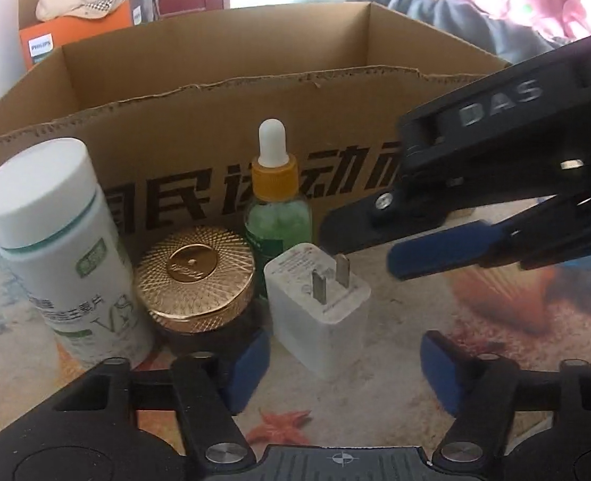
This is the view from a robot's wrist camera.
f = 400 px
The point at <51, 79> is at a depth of 10.4 in.
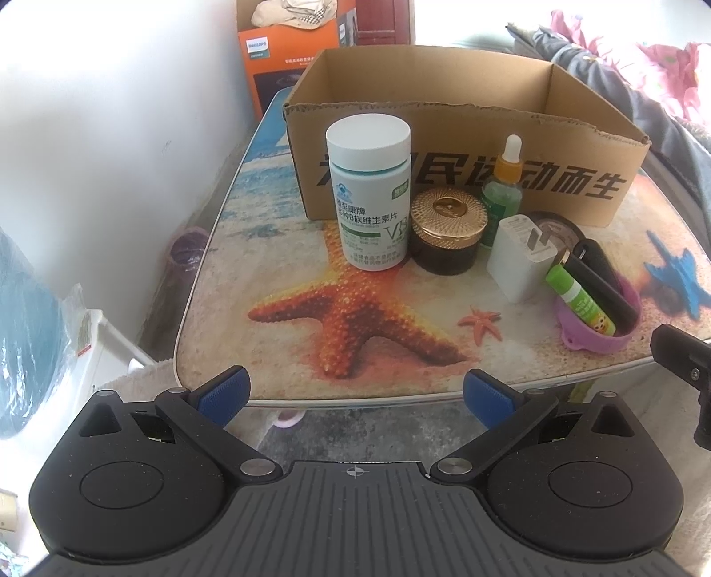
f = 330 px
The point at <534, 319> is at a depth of 8.5 in.
